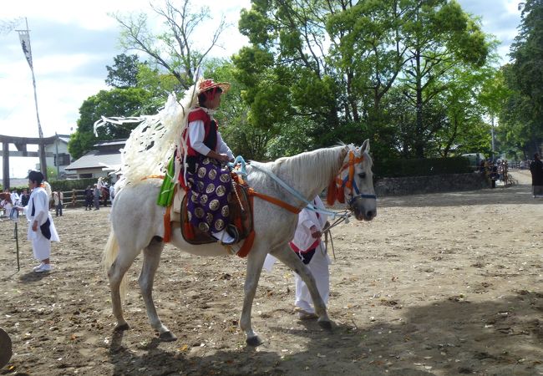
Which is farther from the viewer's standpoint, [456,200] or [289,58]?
[289,58]

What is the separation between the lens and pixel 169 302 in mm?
7348

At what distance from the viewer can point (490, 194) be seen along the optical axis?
25.8m

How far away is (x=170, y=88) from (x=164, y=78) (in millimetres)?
915

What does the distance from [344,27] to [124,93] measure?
40.1 meters

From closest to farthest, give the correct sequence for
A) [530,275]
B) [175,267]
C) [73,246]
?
1. [530,275]
2. [175,267]
3. [73,246]

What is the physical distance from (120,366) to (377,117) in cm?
2608

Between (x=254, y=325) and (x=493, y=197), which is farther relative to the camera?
(x=493, y=197)

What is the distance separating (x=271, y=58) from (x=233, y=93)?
410 inches

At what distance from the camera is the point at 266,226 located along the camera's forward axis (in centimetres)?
532

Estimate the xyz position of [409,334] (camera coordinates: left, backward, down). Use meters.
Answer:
(-1.48, -5.25, 1.57)

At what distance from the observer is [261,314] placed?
6402 mm

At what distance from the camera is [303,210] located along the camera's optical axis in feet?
20.6

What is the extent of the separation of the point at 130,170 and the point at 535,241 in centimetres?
885

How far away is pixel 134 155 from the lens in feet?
20.0

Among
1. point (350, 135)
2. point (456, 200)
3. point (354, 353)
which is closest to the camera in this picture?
point (354, 353)

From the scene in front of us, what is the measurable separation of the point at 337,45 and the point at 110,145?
126ft

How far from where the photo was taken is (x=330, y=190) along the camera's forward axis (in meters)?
5.66

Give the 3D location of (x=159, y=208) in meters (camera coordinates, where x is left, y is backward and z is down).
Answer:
(1.31, -5.73, 0.24)

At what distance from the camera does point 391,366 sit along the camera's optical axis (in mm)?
4398

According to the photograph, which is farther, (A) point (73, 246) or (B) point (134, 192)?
(A) point (73, 246)

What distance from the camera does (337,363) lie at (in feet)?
15.0

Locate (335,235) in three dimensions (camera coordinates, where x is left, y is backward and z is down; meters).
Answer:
(-1.81, -13.91, 1.34)
